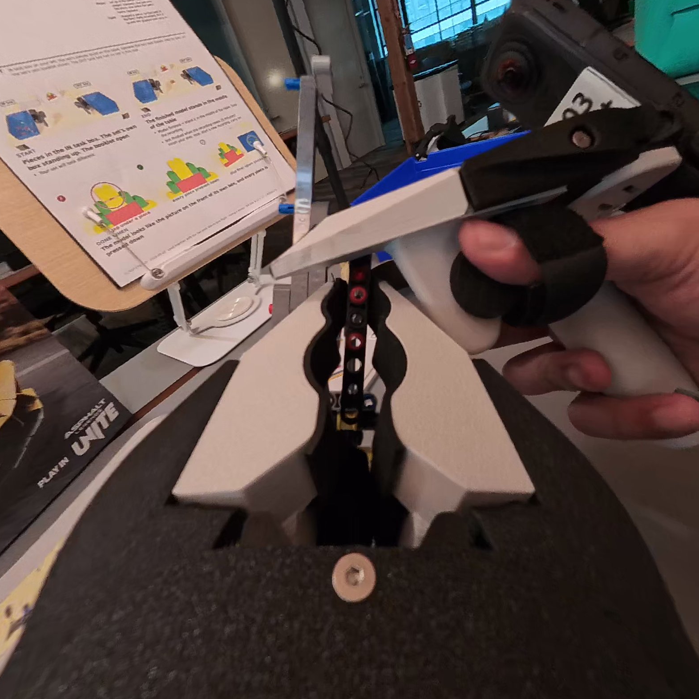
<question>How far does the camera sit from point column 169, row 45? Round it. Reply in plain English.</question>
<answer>Approximately 17 inches.</answer>
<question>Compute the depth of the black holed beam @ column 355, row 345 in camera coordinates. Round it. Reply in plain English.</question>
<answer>The camera is 5 inches from the black holed beam @ column 355, row 345.</answer>
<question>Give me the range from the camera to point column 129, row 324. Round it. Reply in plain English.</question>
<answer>It's about 94 inches away.</answer>
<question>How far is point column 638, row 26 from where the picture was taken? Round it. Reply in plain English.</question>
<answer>About 35 inches.</answer>
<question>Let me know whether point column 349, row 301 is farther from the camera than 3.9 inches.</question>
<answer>Yes.</answer>
